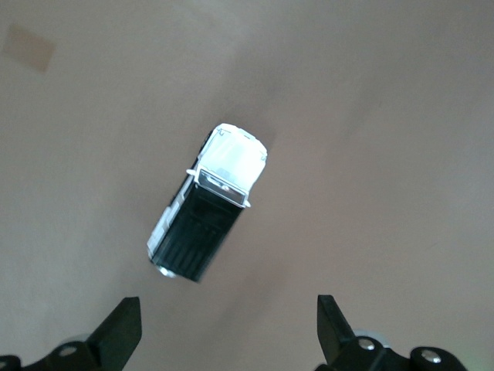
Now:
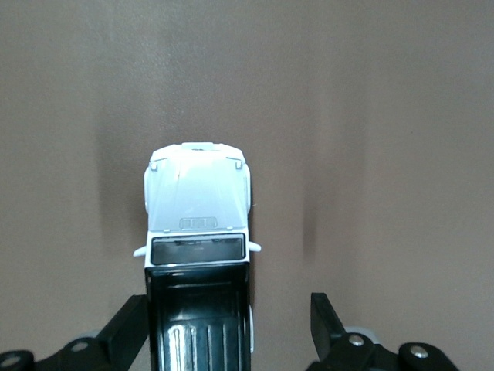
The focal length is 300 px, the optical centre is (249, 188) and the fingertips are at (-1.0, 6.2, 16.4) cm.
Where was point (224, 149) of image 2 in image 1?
[259, 145]
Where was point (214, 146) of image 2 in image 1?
[255, 140]
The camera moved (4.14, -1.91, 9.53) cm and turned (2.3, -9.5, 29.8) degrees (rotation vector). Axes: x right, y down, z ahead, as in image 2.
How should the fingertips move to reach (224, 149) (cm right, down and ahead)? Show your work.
Same point in image 1: (259, 145)
Lens distortion: small
Without the rotation = (259, 145) rotated by (-2.3, 9.5, -29.8) degrees = (287, 144)
Shift in x = 287 − 224 = 63 px
Pixels from centre = 287 − 249 = 38 px
Depth = (focal length × move right − pixels from centre × move ahead) ÷ shift = (300 × 4.14 − 38 × 9.53) ÷ 63 = (1242 − 362.14) ÷ 63 = 879.86 ÷ 63 = 14.0 cm
Right of the camera = (x − centre x) × depth ÷ focal length = (224 − 249) × 14.0 ÷ 300 = -1.2 cm
Down from the camera = (y − centre y) × depth ÷ focal length = (149 − 188) × 14.0 ÷ 300 = -1.8 cm
From the fingertips = (right, down, depth) − fingertips = (-1.2, -1.8, 14.0) − (-1.0, 6.2, 16.4) = (-0.2, -8.0, -2.4) cm
Is that point where the fingertips would close? no
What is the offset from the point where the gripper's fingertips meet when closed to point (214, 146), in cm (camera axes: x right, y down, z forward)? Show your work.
Same point in image 1: (255, 140)
Lens distortion: small
Without the rotation = (255, 140) rotated by (-2.3, 9.5, -29.8) degrees = (281, 142)
Shift in x = 281 − 214 = 67 px
Pixels from centre = 281 − 249 = 32 px
Depth = (focal length × move right − pixels from centre × move ahead) ÷ shift = (300 × 4.14 − 32 × 9.53) ÷ 67 = (1242 − 304.96) ÷ 67 = 937.04 ÷ 67 = 14.0 cm
Right of the camera = (x − centre x) × depth ÷ focal length = (214 − 249) × 14.0 ÷ 300 = -1.6 cm
Down from the camera = (y − centre y) × depth ÷ focal length = (146 − 188) × 14.0 ÷ 300 = -2.0 cm
From the fingertips = (right, down, depth) − fingertips = (-1.6, -2.0, 14.0) − (-1.0, 6.2, 16.4) = (-0.6, -8.2, -2.4) cm
Is that point where the fingertips would close? no
